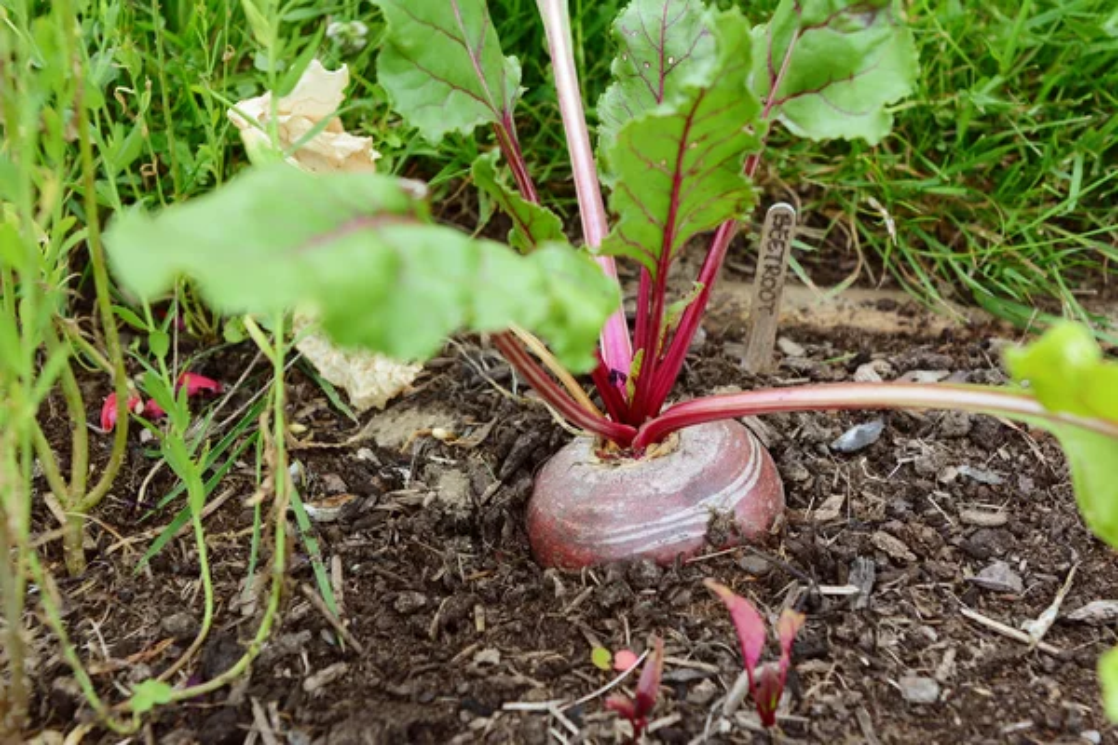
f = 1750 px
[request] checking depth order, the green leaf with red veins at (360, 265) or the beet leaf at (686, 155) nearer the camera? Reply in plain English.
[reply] That's the green leaf with red veins.
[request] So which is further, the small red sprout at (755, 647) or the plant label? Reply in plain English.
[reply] I think the plant label.
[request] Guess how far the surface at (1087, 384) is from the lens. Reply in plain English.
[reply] 51.2 centimetres, roughly.
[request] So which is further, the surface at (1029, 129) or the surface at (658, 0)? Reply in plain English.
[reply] The surface at (1029, 129) is deeper.
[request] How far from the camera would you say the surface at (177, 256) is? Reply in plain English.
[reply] I'd say 43.5 centimetres.
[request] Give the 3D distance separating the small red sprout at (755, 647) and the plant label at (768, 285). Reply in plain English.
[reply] Approximately 22.6 centimetres.
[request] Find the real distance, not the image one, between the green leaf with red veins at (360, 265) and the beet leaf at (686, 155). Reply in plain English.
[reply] ~15.5 centimetres
